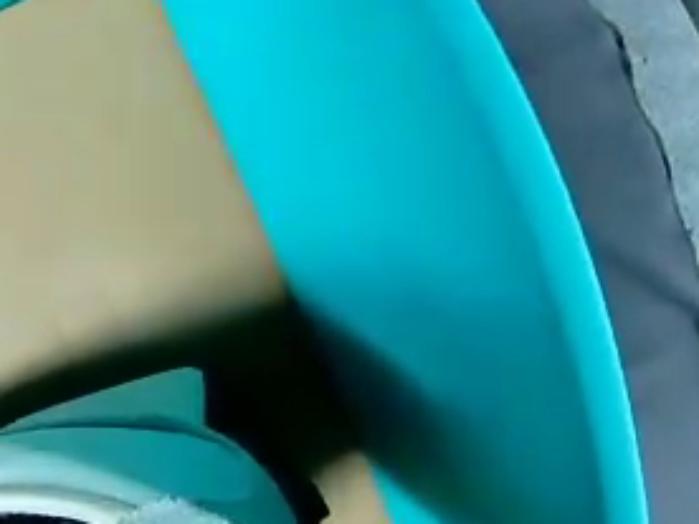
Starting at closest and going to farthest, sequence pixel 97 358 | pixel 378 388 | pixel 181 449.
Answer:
1. pixel 181 449
2. pixel 378 388
3. pixel 97 358

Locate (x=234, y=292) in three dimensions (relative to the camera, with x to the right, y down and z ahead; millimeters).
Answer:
(-39, 10, 177)

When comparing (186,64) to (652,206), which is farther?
(652,206)

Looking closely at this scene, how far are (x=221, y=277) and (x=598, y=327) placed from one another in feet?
0.450

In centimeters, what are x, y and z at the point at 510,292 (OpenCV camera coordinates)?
(2.2, 0.3, 6.9)

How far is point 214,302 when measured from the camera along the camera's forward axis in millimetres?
174

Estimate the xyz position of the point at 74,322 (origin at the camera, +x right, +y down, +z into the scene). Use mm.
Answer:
(-91, 17, 160)

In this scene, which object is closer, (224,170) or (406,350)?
(406,350)

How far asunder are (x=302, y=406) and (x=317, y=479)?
2.8cm

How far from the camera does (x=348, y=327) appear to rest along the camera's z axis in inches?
5.63

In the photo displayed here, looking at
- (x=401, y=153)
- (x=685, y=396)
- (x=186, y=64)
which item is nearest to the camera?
(x=401, y=153)

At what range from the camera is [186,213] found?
0.574ft

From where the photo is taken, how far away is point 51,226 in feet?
0.528

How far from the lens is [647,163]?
0.815 feet

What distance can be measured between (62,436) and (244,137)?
10.3 centimetres

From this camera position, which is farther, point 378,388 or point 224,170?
point 224,170

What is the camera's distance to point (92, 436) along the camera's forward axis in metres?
0.099

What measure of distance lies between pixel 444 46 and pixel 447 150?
15mm

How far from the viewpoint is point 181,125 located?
0.178 m

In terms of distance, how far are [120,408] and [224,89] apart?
0.329ft

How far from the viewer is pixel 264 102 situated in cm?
12.9

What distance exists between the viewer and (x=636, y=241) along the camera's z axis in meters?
0.240

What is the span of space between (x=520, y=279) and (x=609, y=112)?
22.5 centimetres
